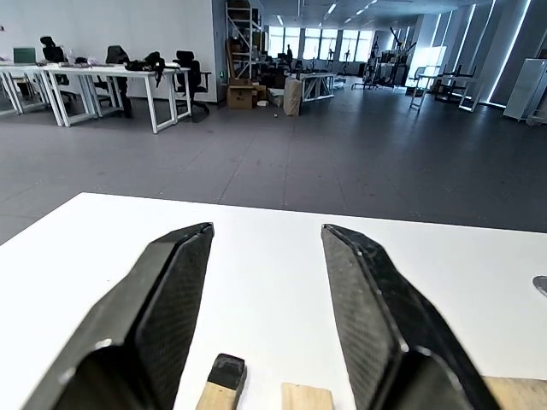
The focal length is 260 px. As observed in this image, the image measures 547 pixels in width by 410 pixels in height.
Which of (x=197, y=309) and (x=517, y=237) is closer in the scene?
(x=197, y=309)

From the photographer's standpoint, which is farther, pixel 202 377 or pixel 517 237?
pixel 517 237

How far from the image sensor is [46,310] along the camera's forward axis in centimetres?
25.5

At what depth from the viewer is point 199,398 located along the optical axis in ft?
0.641

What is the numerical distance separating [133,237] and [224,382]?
0.806 ft

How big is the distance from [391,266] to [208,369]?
0.204m

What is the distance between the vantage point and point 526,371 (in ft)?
0.722

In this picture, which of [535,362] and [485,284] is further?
[485,284]

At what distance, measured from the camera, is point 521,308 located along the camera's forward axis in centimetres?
28.0

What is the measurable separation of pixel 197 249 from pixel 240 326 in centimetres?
19.0

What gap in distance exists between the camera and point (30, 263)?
308mm

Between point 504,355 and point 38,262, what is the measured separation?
1.652 feet

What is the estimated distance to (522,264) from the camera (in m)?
0.342

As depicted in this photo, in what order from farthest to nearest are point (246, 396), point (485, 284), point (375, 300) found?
point (485, 284) → point (246, 396) → point (375, 300)

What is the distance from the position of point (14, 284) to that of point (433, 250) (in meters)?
0.512

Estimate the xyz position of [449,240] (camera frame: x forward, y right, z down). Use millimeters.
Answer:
(379, 255, 32)

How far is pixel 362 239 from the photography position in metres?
0.075

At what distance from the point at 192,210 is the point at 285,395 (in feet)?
1.019

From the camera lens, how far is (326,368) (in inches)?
8.54

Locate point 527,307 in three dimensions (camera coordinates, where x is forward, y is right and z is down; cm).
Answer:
(28.1, 27.8, 9.8)

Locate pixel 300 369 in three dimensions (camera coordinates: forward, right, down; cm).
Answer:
(21.6, 2.2, 12.6)

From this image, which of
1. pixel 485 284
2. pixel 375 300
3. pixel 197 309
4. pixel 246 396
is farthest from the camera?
pixel 485 284

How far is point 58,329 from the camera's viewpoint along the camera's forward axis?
0.239m
